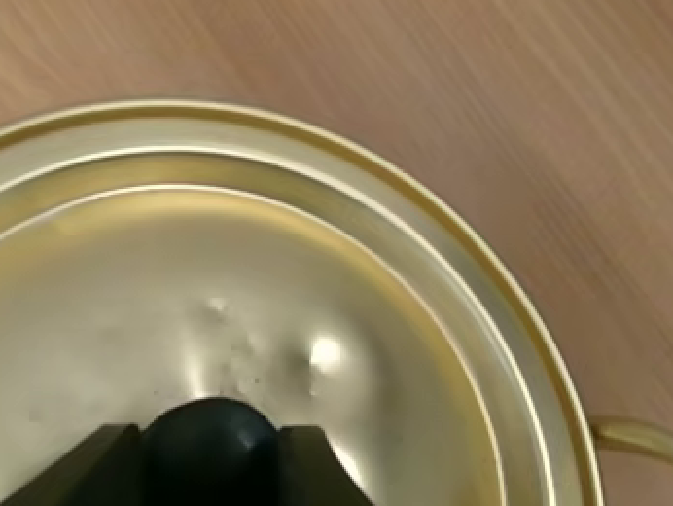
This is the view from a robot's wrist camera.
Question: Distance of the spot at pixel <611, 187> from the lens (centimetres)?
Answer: 27.8 centimetres

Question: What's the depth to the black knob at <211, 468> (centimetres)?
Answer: 12.4 centimetres

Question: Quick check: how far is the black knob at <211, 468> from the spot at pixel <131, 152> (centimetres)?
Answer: 6.8 centimetres

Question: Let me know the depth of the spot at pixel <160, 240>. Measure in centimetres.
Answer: 15.5 centimetres

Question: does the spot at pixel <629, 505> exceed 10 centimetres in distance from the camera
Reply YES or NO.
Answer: YES

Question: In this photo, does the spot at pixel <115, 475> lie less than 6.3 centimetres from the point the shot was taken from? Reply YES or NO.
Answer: NO

